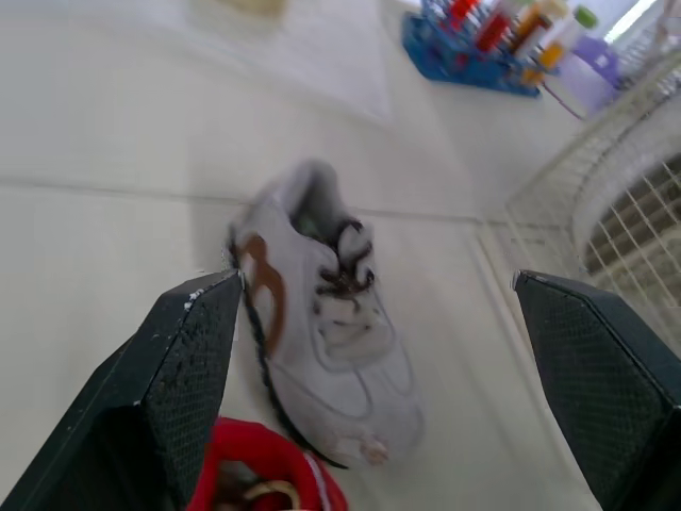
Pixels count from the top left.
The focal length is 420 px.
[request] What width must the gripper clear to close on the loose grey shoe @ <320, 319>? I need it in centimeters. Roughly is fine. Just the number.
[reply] 7
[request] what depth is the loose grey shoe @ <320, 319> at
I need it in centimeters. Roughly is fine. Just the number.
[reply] 20
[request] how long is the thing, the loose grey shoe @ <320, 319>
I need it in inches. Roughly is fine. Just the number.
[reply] 6
